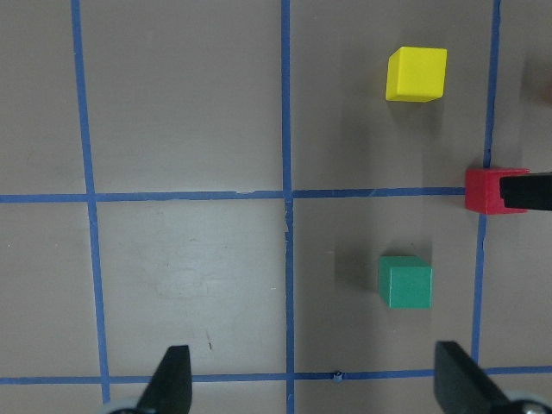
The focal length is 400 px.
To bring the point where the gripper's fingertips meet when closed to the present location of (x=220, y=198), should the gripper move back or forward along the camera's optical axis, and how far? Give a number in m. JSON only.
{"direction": "forward", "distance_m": 0.325}

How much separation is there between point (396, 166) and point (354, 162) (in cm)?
5.0

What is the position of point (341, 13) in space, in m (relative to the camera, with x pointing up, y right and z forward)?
(0.223, 0.072, 0.457)

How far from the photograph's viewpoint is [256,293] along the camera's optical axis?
50.3 cm

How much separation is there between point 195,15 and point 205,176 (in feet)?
0.60

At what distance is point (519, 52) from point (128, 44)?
454mm

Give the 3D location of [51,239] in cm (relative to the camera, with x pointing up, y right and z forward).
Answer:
(-3.8, -27.8, 49.0)

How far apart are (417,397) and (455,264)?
0.18 meters

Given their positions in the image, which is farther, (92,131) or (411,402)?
(411,402)

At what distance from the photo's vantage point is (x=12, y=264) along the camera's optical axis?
0.49m

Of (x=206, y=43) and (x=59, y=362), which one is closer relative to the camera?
(x=206, y=43)

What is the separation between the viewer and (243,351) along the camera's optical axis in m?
0.51

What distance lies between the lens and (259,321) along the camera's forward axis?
1.667ft

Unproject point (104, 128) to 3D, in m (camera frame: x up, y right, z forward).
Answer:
(0.094, -0.205, 0.472)

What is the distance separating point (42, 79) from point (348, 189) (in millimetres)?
381

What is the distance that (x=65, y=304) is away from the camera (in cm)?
50.2

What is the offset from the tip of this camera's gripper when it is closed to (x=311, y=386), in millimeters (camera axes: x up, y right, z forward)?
(-175, 31, 361)

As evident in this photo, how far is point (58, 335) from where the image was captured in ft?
1.67

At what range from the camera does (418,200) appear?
1.602 ft

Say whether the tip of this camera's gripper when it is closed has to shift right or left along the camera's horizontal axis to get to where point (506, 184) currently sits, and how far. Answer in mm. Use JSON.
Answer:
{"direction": "right", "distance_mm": 181}

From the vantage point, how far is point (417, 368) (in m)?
0.52

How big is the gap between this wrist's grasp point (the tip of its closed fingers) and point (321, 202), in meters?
0.34

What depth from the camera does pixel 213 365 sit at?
0.52m

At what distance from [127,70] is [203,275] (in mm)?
260

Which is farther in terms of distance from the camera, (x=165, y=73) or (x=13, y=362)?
(x=13, y=362)
